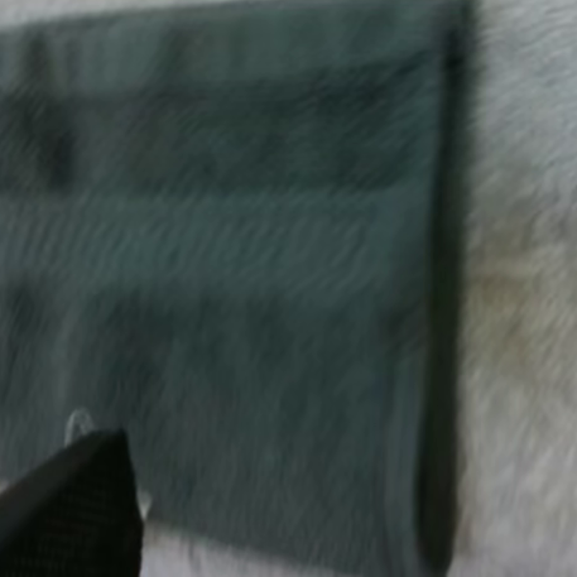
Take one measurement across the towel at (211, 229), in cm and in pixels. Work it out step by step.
True span: about 15.1 cm
Endpoints: (202, 534), (218, 5)
Span in the image = sqrt((218 - 202)^2 + (534 - 5)^2) = 529 px
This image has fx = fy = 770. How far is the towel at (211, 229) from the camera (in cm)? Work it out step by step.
Depth = focal length * true span / span in the image = 770 * 15.1 / 529 = 22.0 cm
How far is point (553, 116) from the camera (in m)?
0.168
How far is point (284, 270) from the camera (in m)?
0.205
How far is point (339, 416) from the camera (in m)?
0.201
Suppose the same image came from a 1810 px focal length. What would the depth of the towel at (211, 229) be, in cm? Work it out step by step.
Depth = focal length * true span / span in the image = 1810 * 15.1 / 529 = 51.7 cm
